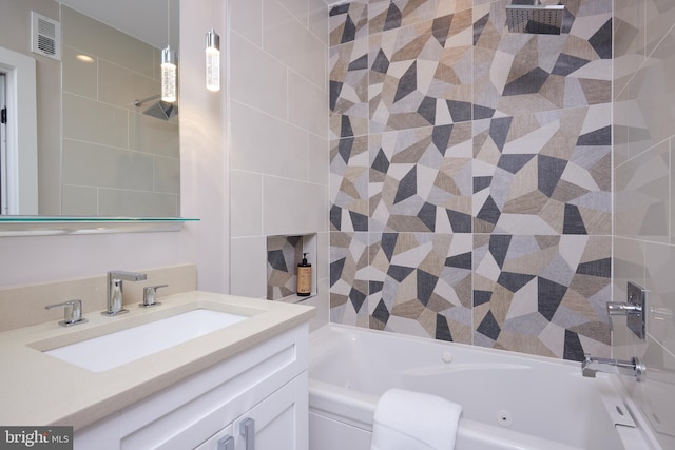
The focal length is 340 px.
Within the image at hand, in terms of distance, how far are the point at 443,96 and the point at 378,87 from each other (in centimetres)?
40

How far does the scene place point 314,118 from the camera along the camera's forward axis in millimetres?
2043

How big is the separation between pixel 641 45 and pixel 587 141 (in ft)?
1.64

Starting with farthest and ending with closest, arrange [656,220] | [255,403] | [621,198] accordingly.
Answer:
[621,198] → [656,220] → [255,403]

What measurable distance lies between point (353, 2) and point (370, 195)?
121cm

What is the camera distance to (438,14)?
6.15 feet

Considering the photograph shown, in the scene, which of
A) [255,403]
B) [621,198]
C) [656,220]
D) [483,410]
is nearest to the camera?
[255,403]

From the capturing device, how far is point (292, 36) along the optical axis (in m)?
1.84

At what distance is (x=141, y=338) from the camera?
95cm

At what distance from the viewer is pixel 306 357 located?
3.40 ft

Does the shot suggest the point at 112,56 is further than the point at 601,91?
No

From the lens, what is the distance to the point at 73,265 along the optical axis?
3.14ft

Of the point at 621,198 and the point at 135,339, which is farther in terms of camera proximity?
the point at 621,198

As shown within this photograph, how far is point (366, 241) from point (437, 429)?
1157 millimetres

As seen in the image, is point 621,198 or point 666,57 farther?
point 621,198

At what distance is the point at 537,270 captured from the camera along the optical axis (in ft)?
5.49

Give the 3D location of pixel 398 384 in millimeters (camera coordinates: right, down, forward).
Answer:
(332, 872, 1843)

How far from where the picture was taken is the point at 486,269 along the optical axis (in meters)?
1.76

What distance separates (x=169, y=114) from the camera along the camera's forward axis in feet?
3.98

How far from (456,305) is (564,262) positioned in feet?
1.83

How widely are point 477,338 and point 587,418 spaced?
1.74 ft

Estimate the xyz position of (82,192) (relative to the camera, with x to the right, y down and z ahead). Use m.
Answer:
(-0.74, -0.09, 0.97)

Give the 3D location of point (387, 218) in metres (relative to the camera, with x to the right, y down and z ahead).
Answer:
(0.30, -0.04, 2.01)
